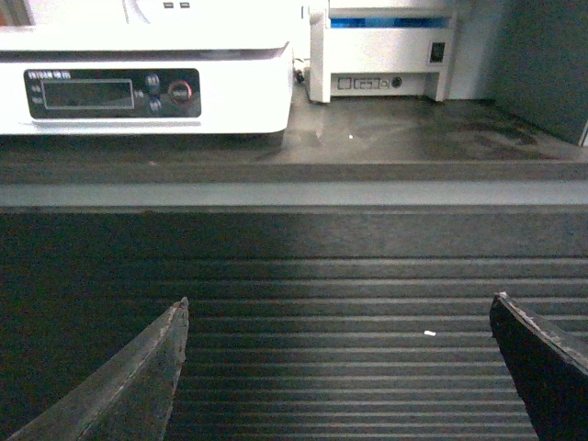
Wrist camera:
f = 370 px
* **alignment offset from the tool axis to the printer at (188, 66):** 0.096 m to the left / 0.036 m up.
